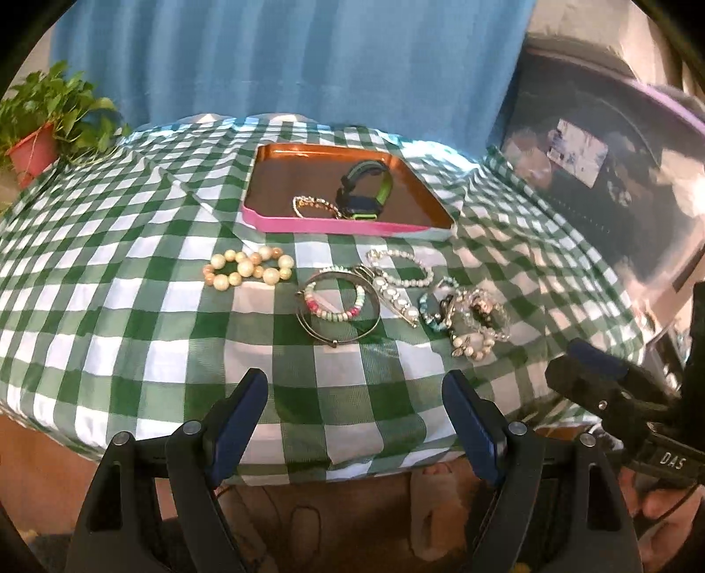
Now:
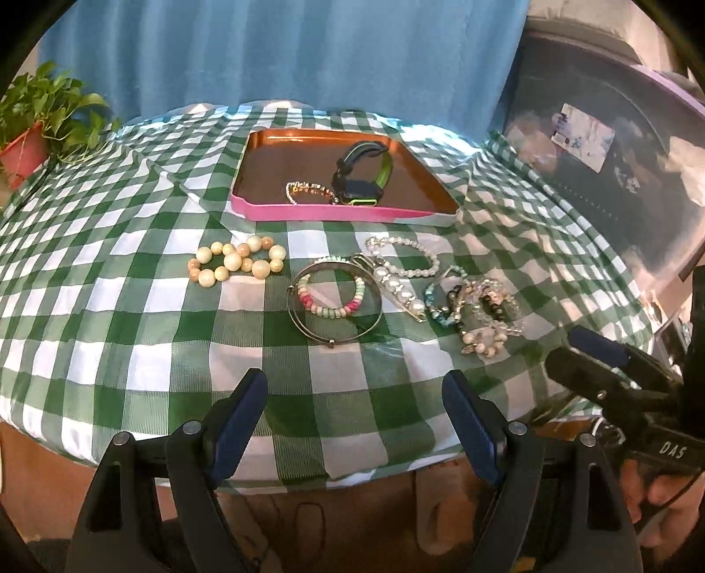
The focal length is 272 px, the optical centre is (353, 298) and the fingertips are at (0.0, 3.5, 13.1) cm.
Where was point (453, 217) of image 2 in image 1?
[448, 231]
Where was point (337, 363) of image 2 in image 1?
[339, 361]
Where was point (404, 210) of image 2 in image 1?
[402, 225]
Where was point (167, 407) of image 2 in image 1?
[183, 397]
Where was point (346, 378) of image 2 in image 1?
[346, 375]
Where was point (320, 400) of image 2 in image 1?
[324, 393]
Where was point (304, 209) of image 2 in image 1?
[310, 222]
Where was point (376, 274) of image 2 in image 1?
[375, 284]
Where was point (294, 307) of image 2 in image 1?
[301, 311]
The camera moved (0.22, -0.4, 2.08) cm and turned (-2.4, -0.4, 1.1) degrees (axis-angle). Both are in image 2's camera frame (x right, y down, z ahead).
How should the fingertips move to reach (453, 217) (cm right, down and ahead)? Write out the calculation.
Match in image 1: (448, 231)
Lens distortion: small
Corrected for the turn = (448, 231) rotated by (2.4, 0.4, -1.1) degrees = (450, 217)
Shift in x = 450 - 453 = -3 px, too small to triangulate
Estimated depth ≈ 26.9 cm
Right of the camera ≈ 10.8 cm
Down from the camera ≈ -8.7 cm
Offset = (right, down, depth) - fingertips = (10.8, -8.7, 26.9) - (0.0, 3.5, 13.1) = (10.8, -12.2, 13.8) cm
Is that point where the fingertips would close? no
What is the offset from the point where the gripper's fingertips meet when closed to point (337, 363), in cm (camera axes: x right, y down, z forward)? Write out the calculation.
Match in image 1: (339, 361)
Lens distortion: small
Corrected for the turn = (339, 361) rotated by (2.4, 0.4, -1.1) degrees = (342, 349)
Shift in y = 349 - 363 = -14 px
Pixels from centre = 349 - 298 = 51 px
Depth = (focal length · move down - pixels from centre · move ahead) / shift = (272 · (-0.4) - 51 · 2.08) / (-14) = (-108.8 - 106.08) / (-14) = -214.88 / (-14) = 15.3 cm
Right of the camera = (x - centre x) · depth / focal length = (337 - 353) · 15.3 / 272 = -0.9 cm
Down from the camera = (y - centre y) · depth / focal length = (363 - 298) · 15.3 / 272 = 3.7 cm
Offset = (right, down, depth) - fingertips = (-0.9, 3.7, 15.3) - (0.0, 3.5, 13.1) = (-0.9, 0.2, 2.2) cm
Is that point where the fingertips would close? no
